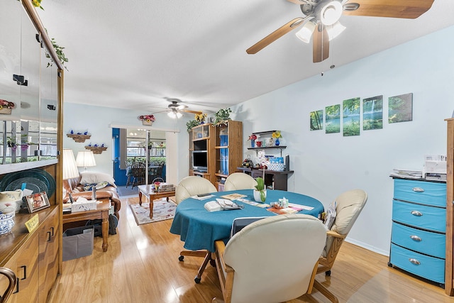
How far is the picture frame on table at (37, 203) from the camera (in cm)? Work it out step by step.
Endpoints: (26, 205), (48, 198)
Physical span ≈ 18.4 cm
Span in pixels = √((48 − 26)² + (205 − 198)²) = 23 px
Focal length ≈ 190 px
Depth = focal length × physical span / span in pixels = 190 × 18.4 / 23 = 152.0 cm
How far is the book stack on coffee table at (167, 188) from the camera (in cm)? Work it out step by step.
Endpoints: (158, 187), (175, 187)
Physical span ≈ 34.0 cm
Span in pixels = 175 − 158 = 17 px
Depth = focal length × physical span / span in pixels = 190 × 34.0 / 17 = 380.0 cm
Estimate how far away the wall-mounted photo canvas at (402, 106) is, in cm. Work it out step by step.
Endpoints: (400, 94), (400, 122)
Physical span ≈ 32.8 cm
Span in pixels = 122 − 94 = 28 px
Depth = focal length × physical span / span in pixels = 190 × 32.8 / 28 = 222.6 cm
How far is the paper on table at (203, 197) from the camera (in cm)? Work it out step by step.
Endpoints: (191, 197), (215, 195)
Physical span ≈ 27.8 cm
Span in pixels = √((215 − 191)² + (197 − 195)²) = 24 px
Depth = focal length × physical span / span in pixels = 190 × 27.8 / 24 = 220.1 cm
